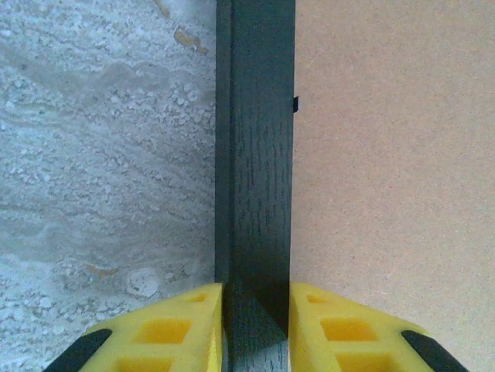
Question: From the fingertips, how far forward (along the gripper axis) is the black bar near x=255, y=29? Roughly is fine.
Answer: 0.03 m.

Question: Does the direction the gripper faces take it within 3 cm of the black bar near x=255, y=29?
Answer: No.

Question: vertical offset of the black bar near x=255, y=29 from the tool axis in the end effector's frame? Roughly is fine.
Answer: Up 0.08 m.

